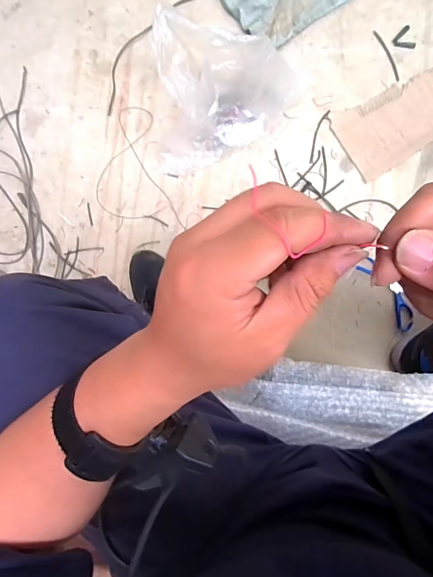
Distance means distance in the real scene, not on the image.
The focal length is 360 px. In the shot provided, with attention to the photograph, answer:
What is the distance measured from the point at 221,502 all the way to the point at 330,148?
2.154 ft

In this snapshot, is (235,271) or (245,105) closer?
(235,271)

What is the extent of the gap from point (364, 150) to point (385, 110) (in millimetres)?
90

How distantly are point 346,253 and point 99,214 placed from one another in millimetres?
718

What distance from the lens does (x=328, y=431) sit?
49.2cm

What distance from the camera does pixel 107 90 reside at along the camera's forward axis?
76.4cm

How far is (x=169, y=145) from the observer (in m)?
0.706

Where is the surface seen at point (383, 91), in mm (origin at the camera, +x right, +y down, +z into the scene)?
(338, -401, 697)

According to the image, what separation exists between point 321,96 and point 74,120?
54.3 cm

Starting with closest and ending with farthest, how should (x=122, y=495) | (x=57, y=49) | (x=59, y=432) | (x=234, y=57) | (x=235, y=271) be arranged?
(x=235, y=271) → (x=59, y=432) → (x=122, y=495) → (x=234, y=57) → (x=57, y=49)

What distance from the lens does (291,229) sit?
14.0cm

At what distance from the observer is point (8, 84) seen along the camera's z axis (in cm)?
79.4

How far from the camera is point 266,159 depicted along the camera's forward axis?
726 mm

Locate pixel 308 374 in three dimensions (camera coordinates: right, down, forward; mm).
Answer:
(134, 125, 530)

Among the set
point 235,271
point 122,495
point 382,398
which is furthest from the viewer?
point 382,398

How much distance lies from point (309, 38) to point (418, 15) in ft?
0.717

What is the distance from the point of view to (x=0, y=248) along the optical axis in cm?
81.8

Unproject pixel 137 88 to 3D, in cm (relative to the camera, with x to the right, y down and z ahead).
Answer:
(-17.4, -44.4, 76.0)

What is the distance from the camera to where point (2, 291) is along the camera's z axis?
299 mm

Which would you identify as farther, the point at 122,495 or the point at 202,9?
the point at 202,9

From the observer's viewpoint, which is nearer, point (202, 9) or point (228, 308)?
point (228, 308)

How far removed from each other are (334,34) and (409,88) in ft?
0.624

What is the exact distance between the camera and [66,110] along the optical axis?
0.780 meters
